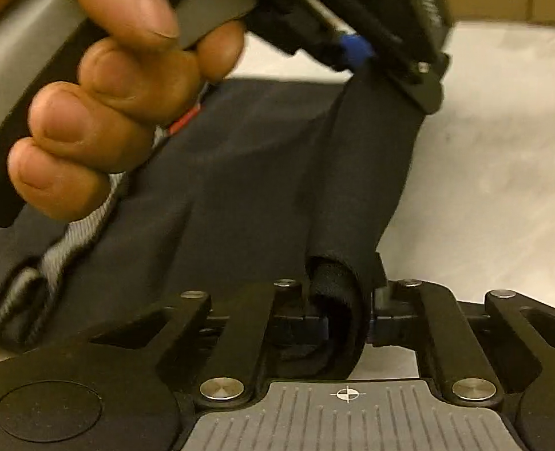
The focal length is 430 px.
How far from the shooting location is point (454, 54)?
15.06 inches

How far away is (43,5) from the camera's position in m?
0.107

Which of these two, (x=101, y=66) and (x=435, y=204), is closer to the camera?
(x=101, y=66)

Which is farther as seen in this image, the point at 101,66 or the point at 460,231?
the point at 460,231

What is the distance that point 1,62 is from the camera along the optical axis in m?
0.107

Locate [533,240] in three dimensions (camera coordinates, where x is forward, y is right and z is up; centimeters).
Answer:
(20.6, 14.1, -1.2)

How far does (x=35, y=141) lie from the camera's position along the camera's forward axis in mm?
117

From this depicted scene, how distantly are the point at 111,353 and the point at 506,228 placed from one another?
0.712ft

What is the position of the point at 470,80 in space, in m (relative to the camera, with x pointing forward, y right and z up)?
(0.341, 0.173, 0.130)

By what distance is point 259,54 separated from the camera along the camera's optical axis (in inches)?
18.84

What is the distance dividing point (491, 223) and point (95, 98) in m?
0.212

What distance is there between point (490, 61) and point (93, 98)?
1.238 feet

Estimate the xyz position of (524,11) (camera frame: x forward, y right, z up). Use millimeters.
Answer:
(1018, 739, 649)

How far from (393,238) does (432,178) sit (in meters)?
0.058

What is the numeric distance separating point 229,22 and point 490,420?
0.491 feet

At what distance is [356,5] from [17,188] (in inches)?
5.34

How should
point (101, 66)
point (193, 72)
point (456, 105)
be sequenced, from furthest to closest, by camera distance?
point (456, 105), point (193, 72), point (101, 66)

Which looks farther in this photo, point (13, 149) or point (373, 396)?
point (13, 149)

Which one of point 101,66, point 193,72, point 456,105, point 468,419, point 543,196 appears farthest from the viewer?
point 456,105

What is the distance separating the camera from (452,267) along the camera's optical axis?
212 mm

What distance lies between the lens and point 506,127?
0.281m

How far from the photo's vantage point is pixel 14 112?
0.114 m

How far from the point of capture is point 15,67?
10.9 cm
